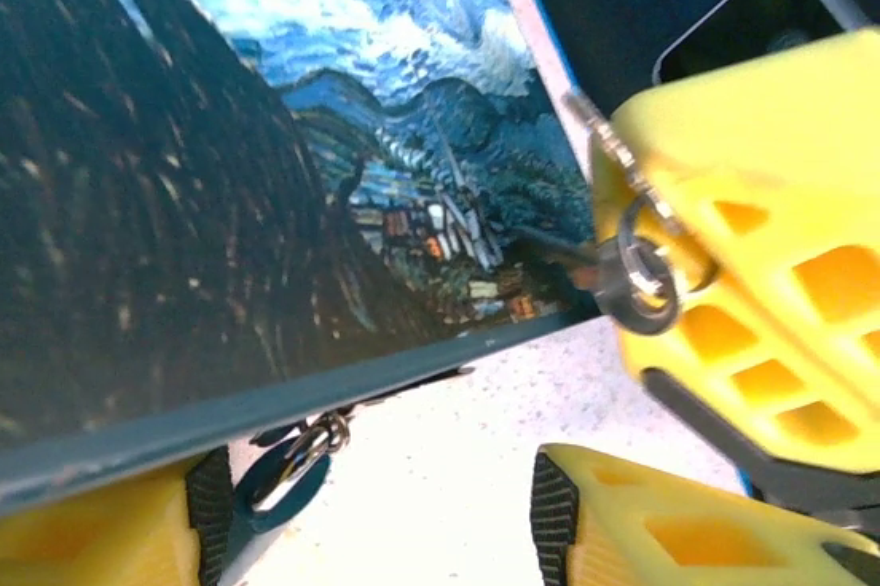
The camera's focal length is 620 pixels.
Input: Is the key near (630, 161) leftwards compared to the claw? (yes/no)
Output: no
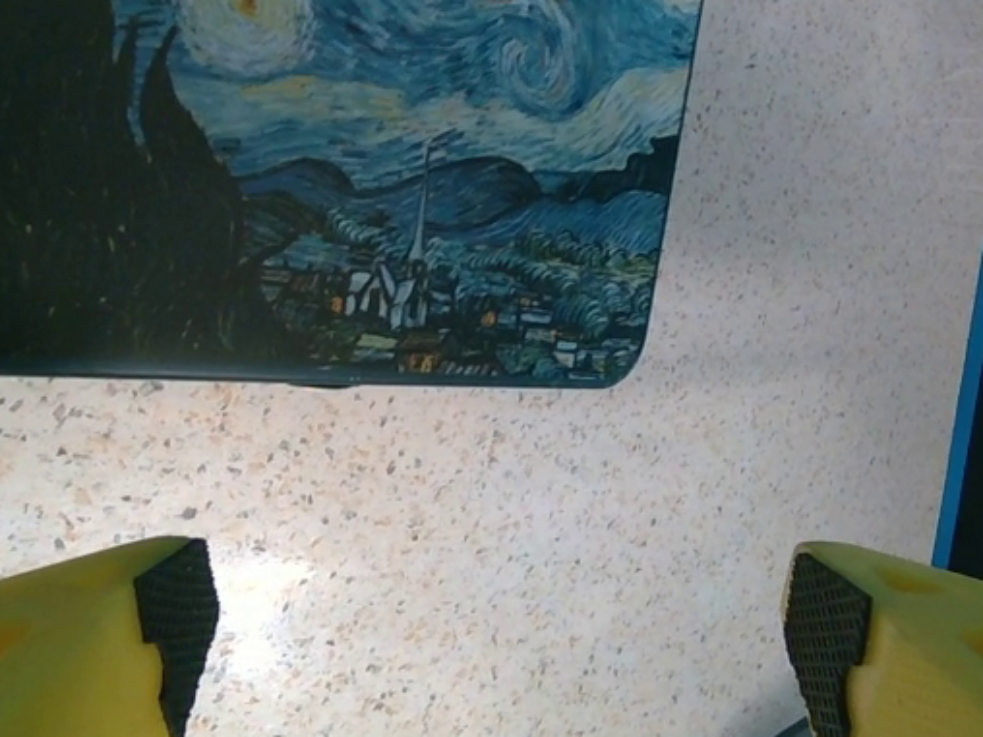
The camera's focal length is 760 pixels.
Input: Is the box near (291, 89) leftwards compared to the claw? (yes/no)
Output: yes
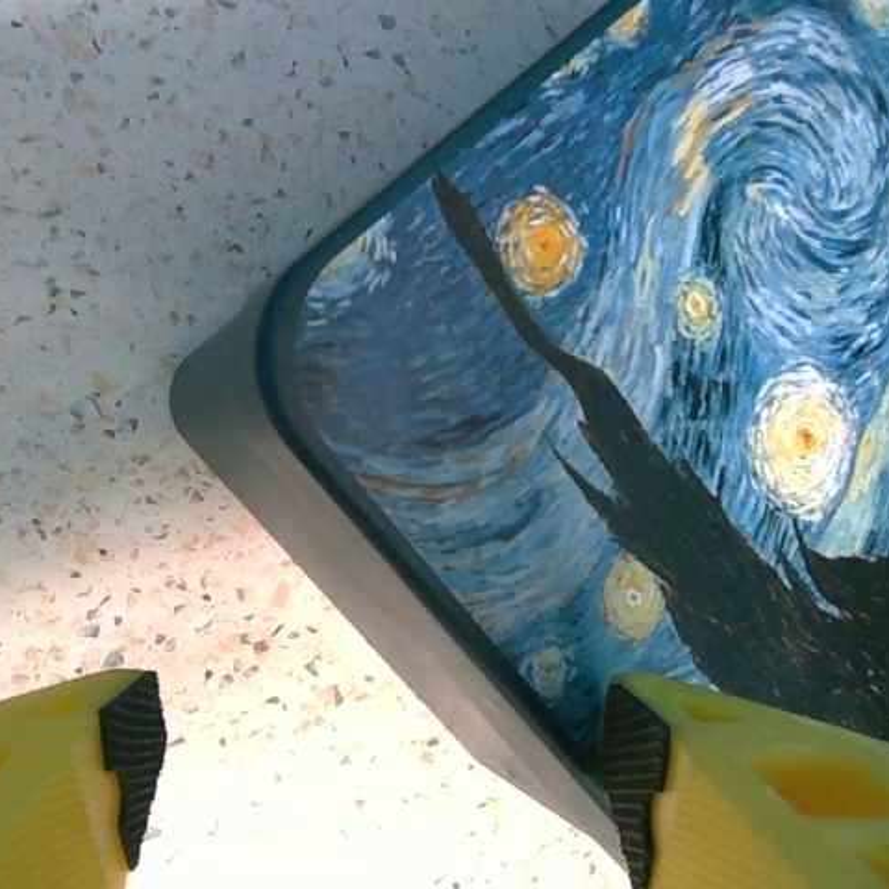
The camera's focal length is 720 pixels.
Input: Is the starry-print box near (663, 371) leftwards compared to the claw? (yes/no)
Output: no
